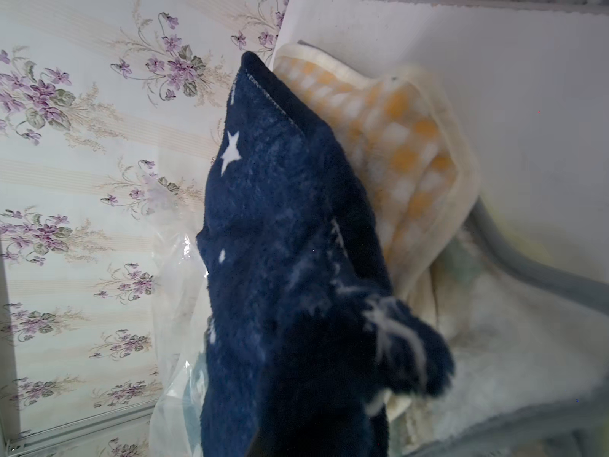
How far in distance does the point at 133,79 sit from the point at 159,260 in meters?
0.349

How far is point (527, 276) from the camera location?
11.2 cm

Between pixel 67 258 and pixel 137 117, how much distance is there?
30.0cm

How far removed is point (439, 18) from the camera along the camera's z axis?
197mm

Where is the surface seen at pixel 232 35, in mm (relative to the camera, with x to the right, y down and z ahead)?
(-118, -294, 415)

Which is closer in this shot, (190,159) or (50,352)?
(190,159)

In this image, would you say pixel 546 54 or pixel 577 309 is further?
pixel 546 54

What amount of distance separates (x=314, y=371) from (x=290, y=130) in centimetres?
13.9

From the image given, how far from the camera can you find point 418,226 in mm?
130

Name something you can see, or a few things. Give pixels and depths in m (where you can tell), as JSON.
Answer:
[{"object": "yellow-checked cloth", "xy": [400, 131], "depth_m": 0.143}, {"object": "navy star blanket", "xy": [289, 237]}]

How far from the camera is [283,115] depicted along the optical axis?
18.3 cm

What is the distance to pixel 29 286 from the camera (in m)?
0.484

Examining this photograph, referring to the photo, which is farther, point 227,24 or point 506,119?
point 227,24

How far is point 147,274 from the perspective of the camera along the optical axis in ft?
1.927

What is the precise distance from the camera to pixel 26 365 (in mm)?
571

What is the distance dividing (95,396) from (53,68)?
0.802m

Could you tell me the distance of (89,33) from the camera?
0.340 meters

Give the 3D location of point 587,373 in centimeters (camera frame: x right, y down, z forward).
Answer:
(10.3, 4.9, 9.5)
